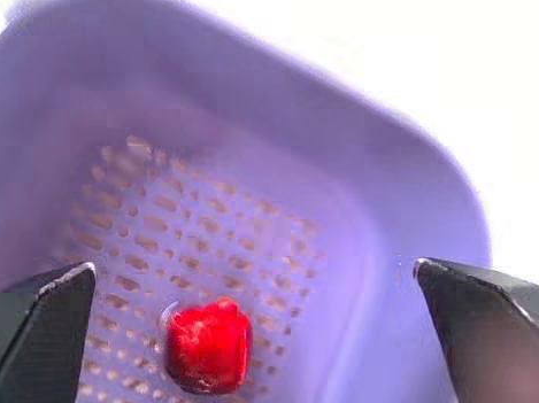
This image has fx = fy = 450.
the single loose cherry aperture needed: 3.1 cm.
